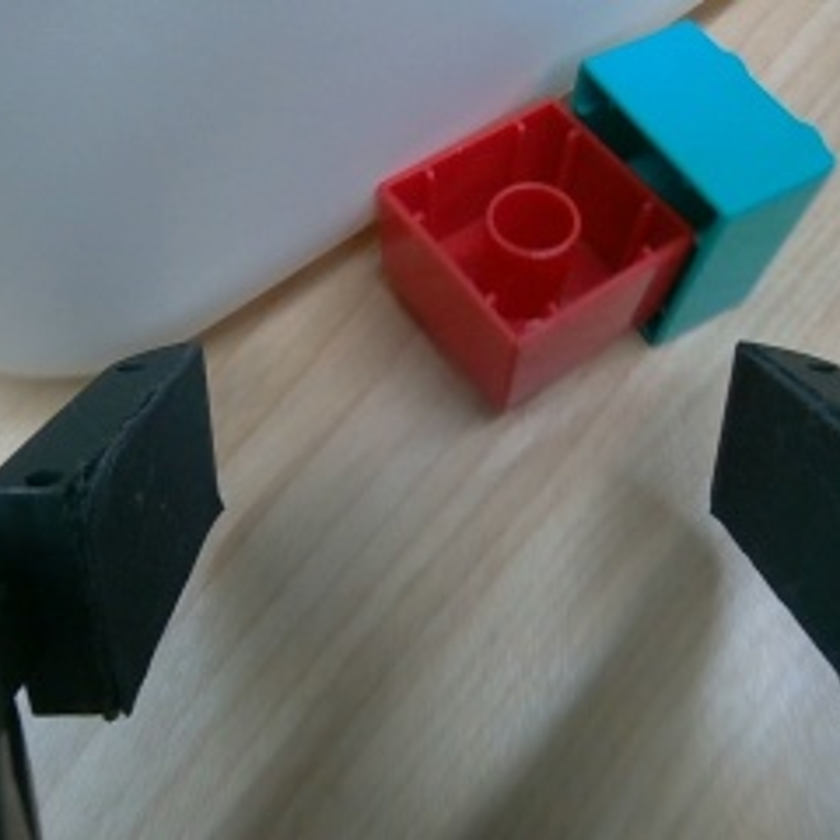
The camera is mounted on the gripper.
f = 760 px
Q1. With the origin at the teal plastic building block located at column 715, row 145 and x increasing to the right in the image, is the red square plastic building block located at column 533, row 243's x coordinate positive or negative?
A1. negative

Q2. In a mirrored copy of this image, which would be further left, the teal plastic building block located at column 715, row 145 or the red square plastic building block located at column 533, row 243?
A2. the teal plastic building block

